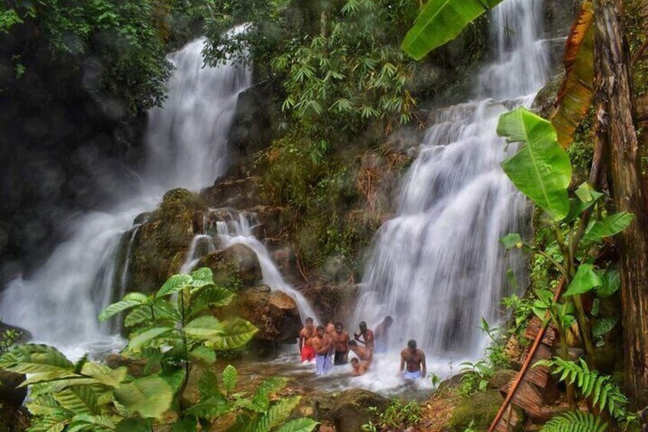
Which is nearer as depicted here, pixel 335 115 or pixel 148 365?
pixel 148 365

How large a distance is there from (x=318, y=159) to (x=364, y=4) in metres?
3.27

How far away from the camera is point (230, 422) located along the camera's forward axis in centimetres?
522

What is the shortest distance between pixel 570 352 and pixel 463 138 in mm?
6823

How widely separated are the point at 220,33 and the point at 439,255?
8337mm

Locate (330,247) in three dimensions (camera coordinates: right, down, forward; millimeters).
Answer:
(132, 636, 10039)

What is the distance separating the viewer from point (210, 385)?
2.07 metres

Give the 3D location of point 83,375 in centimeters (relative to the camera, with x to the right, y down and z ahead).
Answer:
(-81, 54, 168)

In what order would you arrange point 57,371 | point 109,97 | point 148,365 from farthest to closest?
point 109,97, point 148,365, point 57,371

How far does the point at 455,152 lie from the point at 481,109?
1.35 metres

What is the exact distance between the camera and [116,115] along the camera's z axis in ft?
48.0

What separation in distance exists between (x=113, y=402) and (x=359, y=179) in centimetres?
846

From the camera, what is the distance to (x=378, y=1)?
1027 cm

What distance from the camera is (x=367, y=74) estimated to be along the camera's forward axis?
33.6ft

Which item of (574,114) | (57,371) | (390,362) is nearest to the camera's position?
(57,371)

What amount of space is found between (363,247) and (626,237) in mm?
7049

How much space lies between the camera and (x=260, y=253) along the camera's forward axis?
1037cm

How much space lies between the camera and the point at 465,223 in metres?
7.80

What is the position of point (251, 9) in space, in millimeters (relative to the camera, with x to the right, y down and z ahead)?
(-1791, -5117, 12266)

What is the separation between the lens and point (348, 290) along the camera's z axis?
919 cm

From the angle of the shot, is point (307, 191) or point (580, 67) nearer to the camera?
point (580, 67)

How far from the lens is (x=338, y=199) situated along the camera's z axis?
1038 centimetres

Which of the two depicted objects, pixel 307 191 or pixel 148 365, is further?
pixel 307 191
